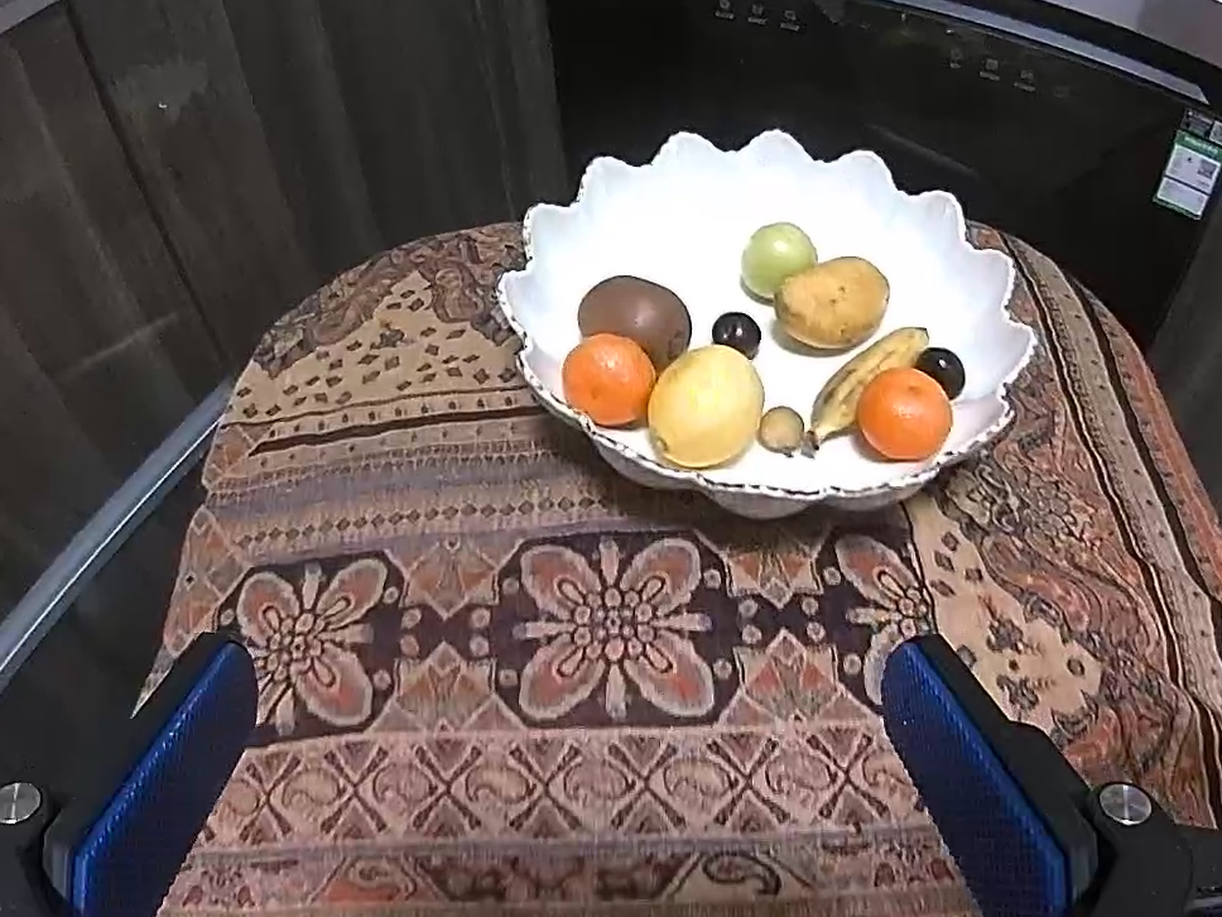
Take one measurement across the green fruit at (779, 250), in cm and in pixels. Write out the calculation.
Real span ≈ 4.9 cm
Opposite edges: (741, 283), (804, 231)
Span in the image = √((804 - 741)² + (283 - 231)²) = 82 px
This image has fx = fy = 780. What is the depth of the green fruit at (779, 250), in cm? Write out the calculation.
Distance from the camera = focal length · real span / span in the image = 780 · 4.9 / 82 = 46.6 cm
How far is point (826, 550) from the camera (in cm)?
36.2
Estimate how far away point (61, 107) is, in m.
0.35
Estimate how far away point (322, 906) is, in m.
0.26
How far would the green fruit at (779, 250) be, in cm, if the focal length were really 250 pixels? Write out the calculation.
Distance from the camera = focal length · real span / span in the image = 250 · 4.9 / 82 = 14.9 cm
